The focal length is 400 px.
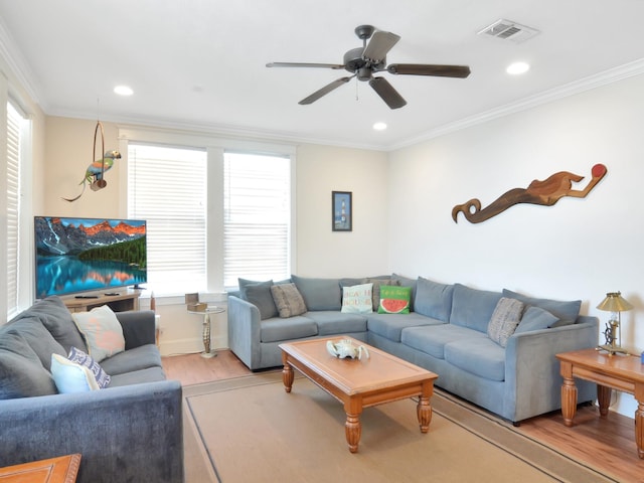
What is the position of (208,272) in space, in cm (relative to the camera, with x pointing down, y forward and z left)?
(37, 486, 137)

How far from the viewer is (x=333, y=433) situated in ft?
9.38

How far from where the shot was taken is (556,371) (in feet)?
10.2

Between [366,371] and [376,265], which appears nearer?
[366,371]

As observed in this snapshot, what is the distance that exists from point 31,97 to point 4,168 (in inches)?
45.2

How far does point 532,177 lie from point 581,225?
2.19 ft

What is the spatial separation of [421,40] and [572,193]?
196 cm

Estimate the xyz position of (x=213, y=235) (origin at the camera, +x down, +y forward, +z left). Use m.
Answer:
(-0.07, 4.88, 1.32)

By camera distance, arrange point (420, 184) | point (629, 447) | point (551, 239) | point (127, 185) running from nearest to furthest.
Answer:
point (629, 447)
point (551, 239)
point (127, 185)
point (420, 184)

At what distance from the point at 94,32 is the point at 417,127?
3484 mm

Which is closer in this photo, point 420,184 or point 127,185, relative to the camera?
point 127,185

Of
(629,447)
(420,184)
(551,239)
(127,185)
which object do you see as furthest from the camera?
(420,184)

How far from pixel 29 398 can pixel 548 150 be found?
4168 mm

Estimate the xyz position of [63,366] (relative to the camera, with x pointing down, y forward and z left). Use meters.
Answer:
(0.61, 1.95, 1.25)

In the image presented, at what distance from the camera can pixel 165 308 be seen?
464 cm

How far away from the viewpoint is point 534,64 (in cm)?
308

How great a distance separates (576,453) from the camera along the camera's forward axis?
260 cm

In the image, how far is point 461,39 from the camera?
2.69 meters

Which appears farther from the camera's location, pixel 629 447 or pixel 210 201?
pixel 210 201

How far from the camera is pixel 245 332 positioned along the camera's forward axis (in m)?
4.22

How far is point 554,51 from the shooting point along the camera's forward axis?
2854 millimetres

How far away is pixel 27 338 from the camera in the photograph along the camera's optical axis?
2.13 m

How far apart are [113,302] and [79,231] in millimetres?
756
